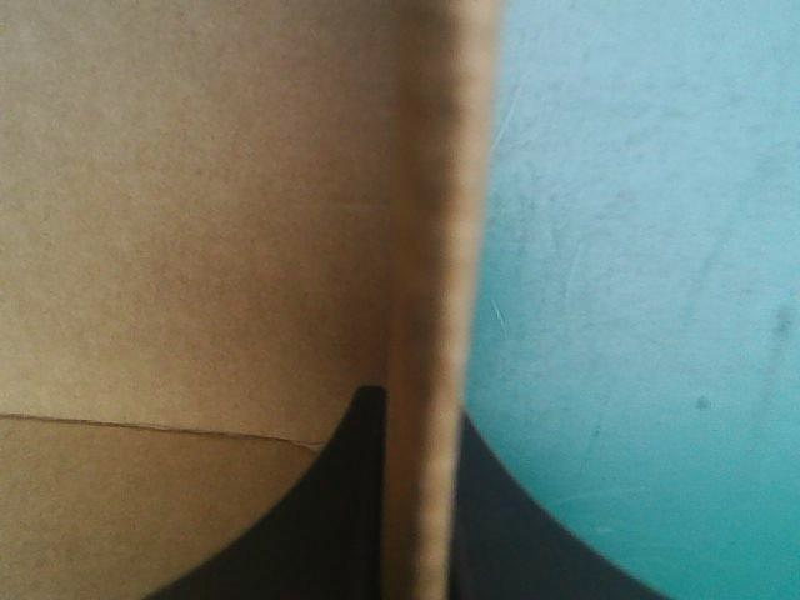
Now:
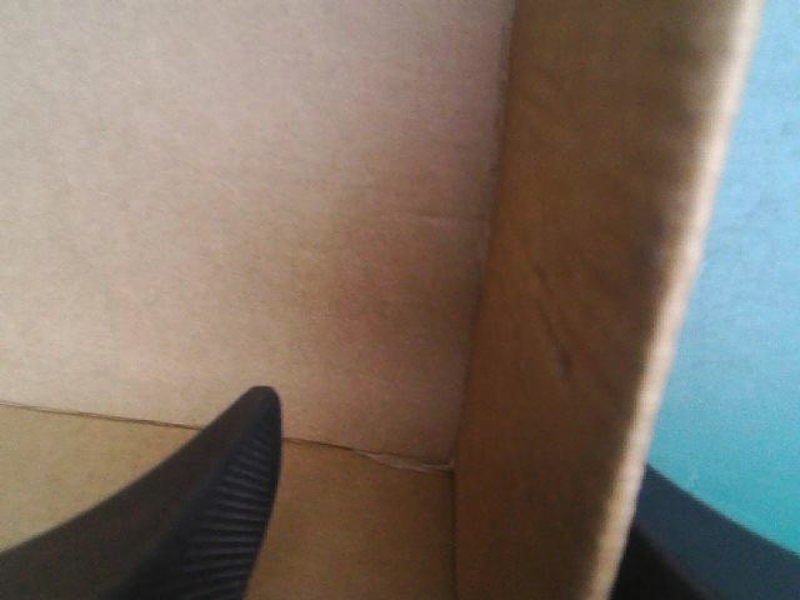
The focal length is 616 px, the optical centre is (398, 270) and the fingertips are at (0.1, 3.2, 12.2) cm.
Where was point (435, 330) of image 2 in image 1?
[363, 321]
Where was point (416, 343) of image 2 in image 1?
[345, 334]
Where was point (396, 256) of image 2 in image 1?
[314, 246]
